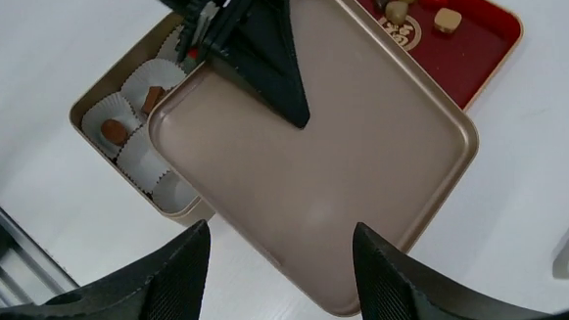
Question: From fingertips to the red tray at (460, 60), what's the distance?
Answer: 38.3 cm

